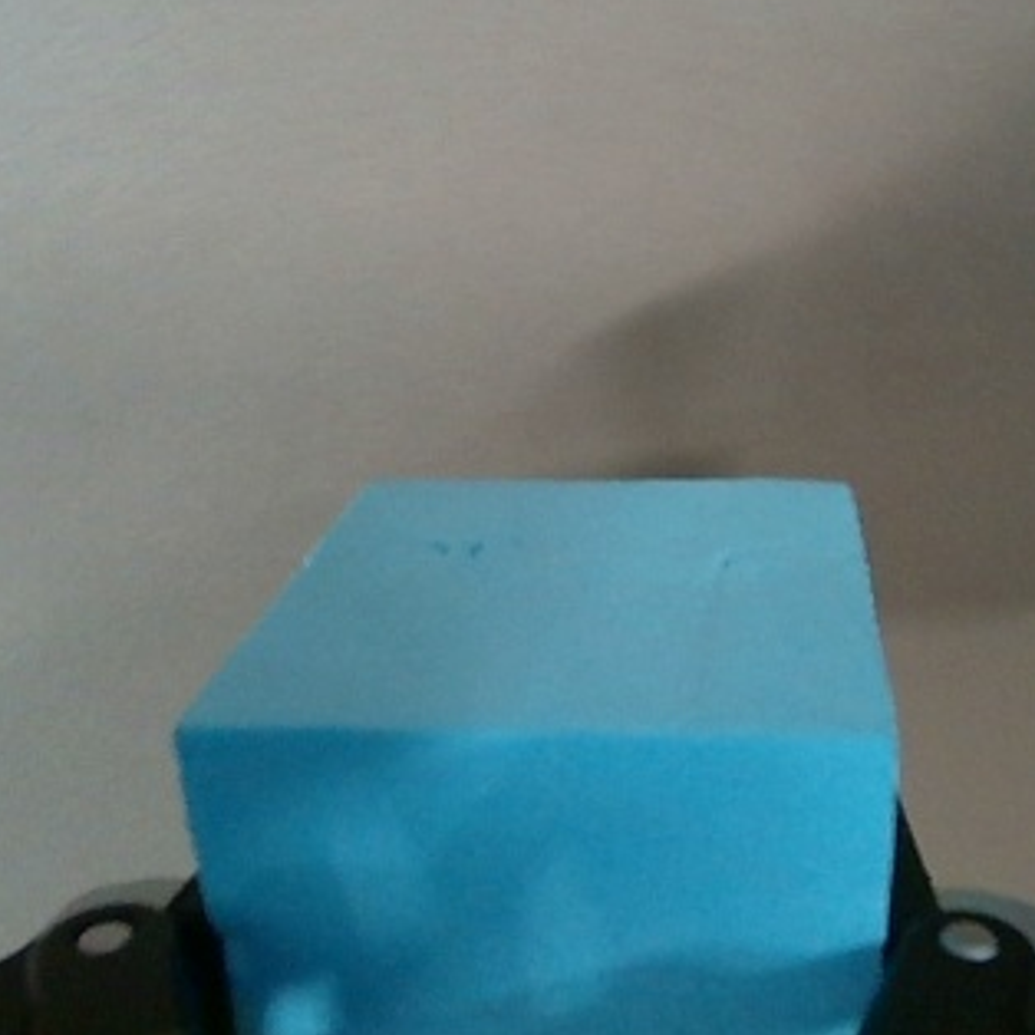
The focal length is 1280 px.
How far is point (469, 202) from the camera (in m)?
0.19
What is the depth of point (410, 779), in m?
0.10
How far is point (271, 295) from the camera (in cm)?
19.6
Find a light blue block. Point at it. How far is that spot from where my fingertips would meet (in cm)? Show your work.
Where the fingertips would meet: at (589, 853), depth: about 16.4 cm
Light blue block: at (538, 776), depth: about 10.4 cm
Forward = object depth - fingertip depth = 10.4 - 16.4 = -6.0 cm
Right of the fingertips: about 0.0 cm
Down from the fingertips: about -2.9 cm
Straight-line distance = sqrt(forward^2 + right^2 + down^2) = sqrt((-6.0)^2 + 0.0^2 + (-2.9)^2) = 6.7 cm
